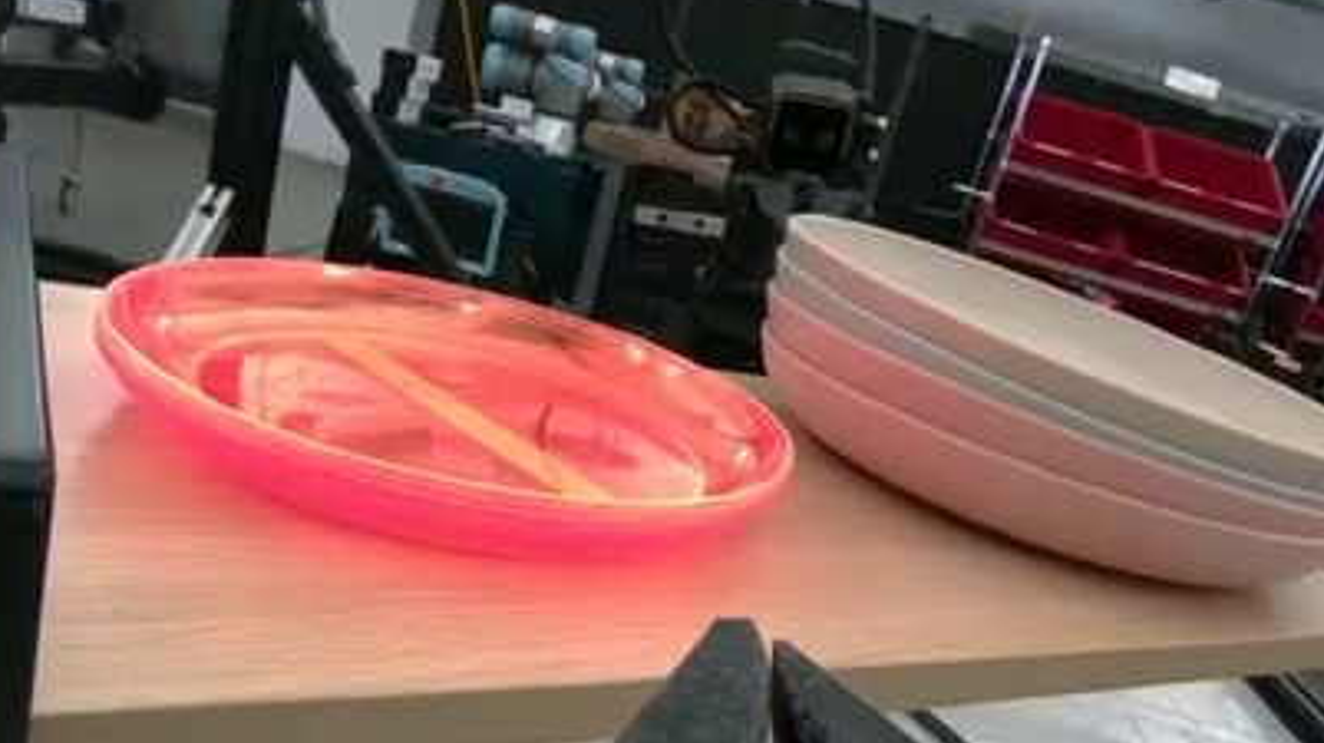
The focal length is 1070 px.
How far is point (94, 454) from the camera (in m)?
0.188
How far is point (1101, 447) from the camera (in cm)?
25.4
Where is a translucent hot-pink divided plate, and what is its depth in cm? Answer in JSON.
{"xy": [453, 417], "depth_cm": 25.0}
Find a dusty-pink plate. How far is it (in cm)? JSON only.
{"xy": [1091, 523], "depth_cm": 26.3}
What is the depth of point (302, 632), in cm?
15.4
